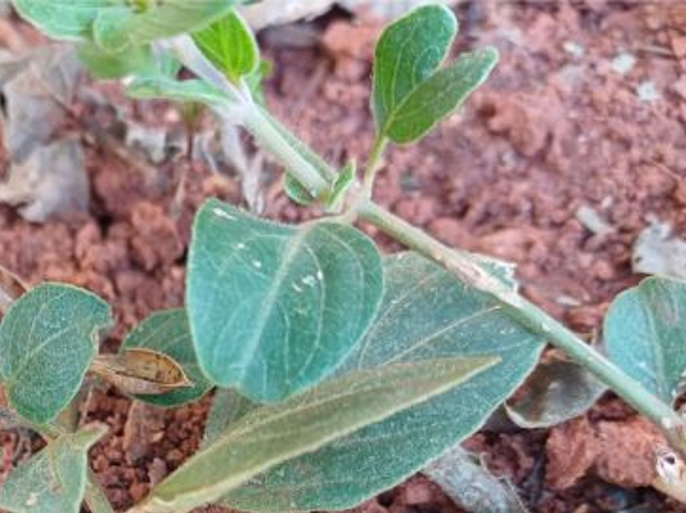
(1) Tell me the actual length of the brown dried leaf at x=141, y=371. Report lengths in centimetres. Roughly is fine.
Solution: 2cm
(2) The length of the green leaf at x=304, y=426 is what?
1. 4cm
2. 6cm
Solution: 2
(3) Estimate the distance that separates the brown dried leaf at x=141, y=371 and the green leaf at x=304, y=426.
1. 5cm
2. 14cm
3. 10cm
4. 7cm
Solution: 1
